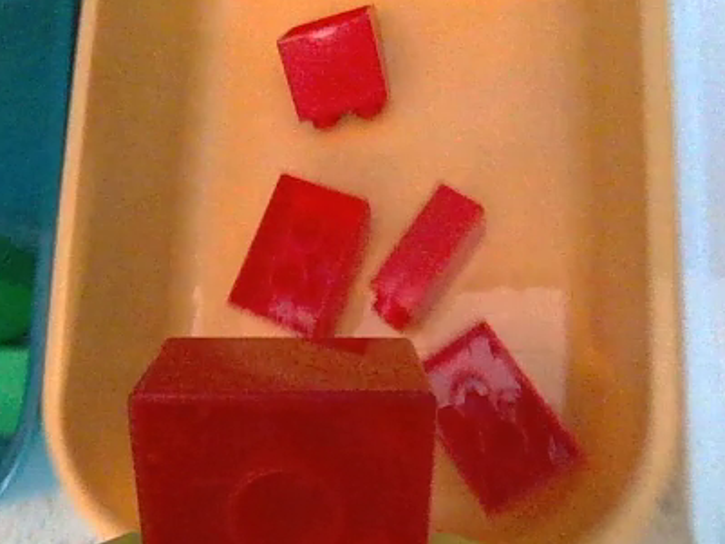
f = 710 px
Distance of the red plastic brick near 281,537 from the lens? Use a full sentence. The distance between the lens and the red plastic brick near 281,537 is 6.3 cm.
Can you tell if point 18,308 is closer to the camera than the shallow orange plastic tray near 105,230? No
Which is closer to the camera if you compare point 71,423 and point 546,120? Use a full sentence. The nearer to the camera, of point 71,423 and point 546,120, is point 71,423.
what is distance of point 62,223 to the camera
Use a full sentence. Seen from the camera, point 62,223 lies at a depth of 20.2 cm.
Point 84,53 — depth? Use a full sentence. The range from the camera to point 84,53 is 21.3 cm.
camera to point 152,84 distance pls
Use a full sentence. Point 152,84 lies at roughly 24.4 cm from the camera.
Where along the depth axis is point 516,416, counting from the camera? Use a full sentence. From the lens, point 516,416 is about 20.5 cm away.
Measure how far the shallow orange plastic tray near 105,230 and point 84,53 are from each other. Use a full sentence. Measured in 3D, the distance from the shallow orange plastic tray near 105,230 to point 84,53 is 5.5 cm.
